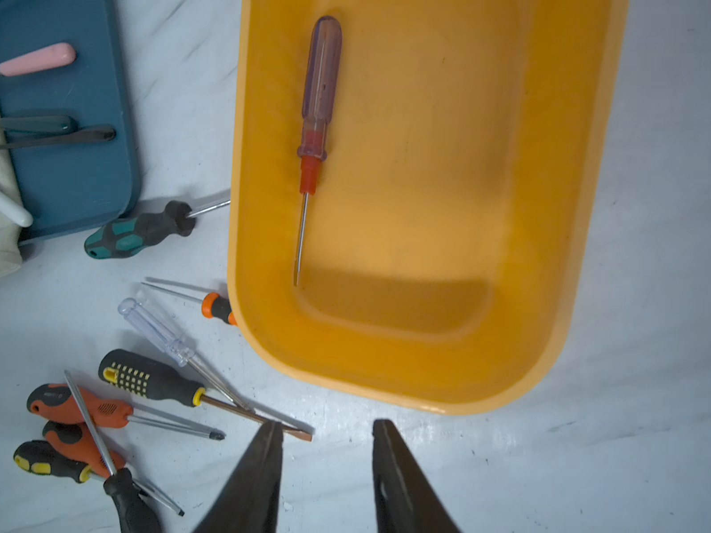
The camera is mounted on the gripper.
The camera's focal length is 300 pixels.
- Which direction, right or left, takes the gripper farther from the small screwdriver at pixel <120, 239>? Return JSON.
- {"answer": "right"}
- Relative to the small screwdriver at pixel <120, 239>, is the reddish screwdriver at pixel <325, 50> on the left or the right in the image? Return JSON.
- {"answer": "right"}
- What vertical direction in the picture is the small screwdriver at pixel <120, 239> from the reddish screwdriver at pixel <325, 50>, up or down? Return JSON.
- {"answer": "down"}
